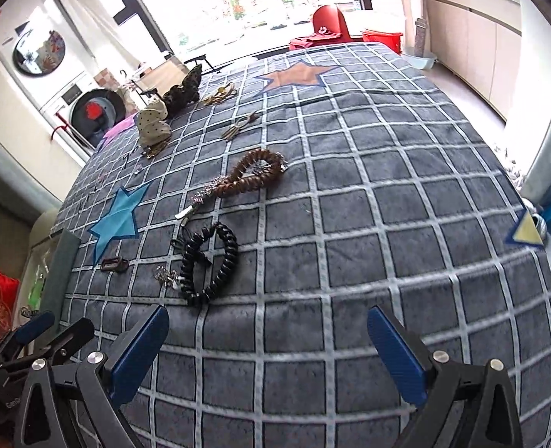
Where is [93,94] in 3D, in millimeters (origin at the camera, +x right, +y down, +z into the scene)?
(-1351, -1015, 1192)

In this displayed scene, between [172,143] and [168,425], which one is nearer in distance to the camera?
[168,425]

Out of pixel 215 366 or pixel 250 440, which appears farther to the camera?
pixel 215 366

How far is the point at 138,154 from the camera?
1.121ft

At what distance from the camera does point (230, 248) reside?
6.69 inches

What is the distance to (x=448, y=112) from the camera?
199 millimetres

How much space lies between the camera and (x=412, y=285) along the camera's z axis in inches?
4.93

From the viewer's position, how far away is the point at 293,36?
1.558m

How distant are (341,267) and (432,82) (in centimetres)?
31.3

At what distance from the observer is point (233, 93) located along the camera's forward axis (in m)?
0.349

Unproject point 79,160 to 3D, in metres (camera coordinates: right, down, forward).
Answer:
(-1.151, -0.401, 1.017)

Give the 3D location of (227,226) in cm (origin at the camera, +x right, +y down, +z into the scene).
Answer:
(-3.9, 0.2, 19.1)

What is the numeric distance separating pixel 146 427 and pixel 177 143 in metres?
0.339

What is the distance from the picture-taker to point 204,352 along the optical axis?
0.138 meters

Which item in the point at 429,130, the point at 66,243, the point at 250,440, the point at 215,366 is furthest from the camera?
the point at 66,243

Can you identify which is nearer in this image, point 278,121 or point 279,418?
point 279,418

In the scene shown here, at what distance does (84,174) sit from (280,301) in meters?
0.574

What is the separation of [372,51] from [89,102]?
185.3 cm

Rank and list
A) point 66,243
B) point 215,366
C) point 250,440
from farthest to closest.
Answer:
1. point 66,243
2. point 215,366
3. point 250,440

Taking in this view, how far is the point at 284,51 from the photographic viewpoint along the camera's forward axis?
5.225 feet

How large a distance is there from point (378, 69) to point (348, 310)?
0.352 m

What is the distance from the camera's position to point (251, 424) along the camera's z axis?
104 millimetres

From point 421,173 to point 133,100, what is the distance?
7.039ft
